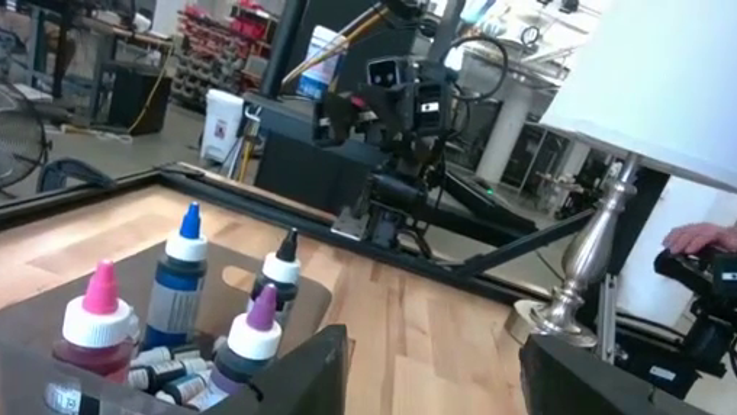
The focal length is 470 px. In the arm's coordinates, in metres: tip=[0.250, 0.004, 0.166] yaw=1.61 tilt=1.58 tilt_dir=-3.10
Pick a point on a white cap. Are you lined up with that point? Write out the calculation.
White cap: at (83, 324)
Going straight down, the gripper lands: below the picture
Gap right in the picture ≈ -0.124 m
Gap up in the picture ≈ 0.084 m
Picture right, in the arm's axes = (cos(yaw), sin(yaw)) = (cos(1.61), sin(1.61)) = (-0.039, 0.999)
Picture up, in the arm's axes = (-sin(yaw), cos(yaw)) = (-0.999, -0.039)
Move = gap right × picture right + gap up × picture up = -0.124 × (-0.039, 0.999) + 0.084 × (-0.999, -0.039) = (-0.079, -0.127) m
Goal = tip + move = (0.250, 0.004) + (-0.079, -0.127) = (0.171, -0.123) m
Length of the move = √((-0.079)² + (-0.127)²) = 0.150 m
Lined up (within 0.02 m)? 0.150 ≥ 0.02, so no
